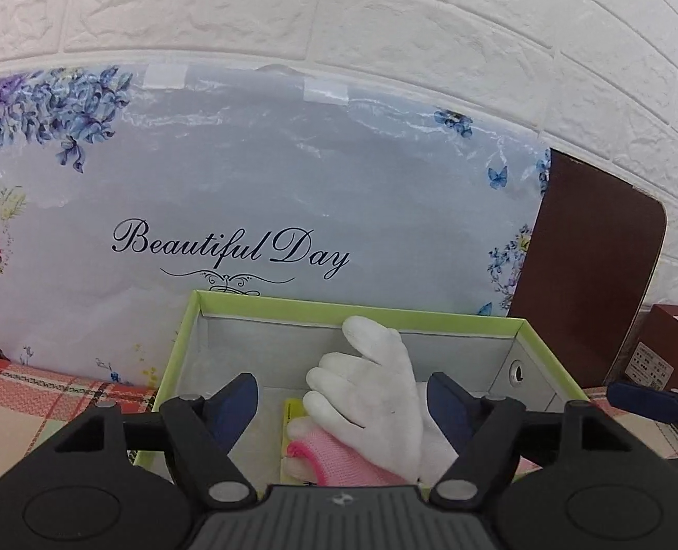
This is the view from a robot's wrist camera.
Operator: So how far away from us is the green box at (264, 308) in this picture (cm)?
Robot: 27.5 centimetres
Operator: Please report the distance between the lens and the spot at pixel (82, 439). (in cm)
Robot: 7.2 centimetres
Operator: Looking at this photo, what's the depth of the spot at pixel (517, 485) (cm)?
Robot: 5.6 centimetres
